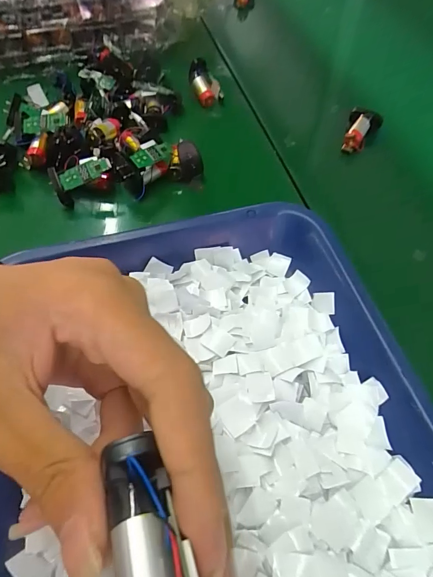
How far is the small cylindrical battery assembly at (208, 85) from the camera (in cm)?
40.6
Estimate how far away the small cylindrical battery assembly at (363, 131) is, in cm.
37.2
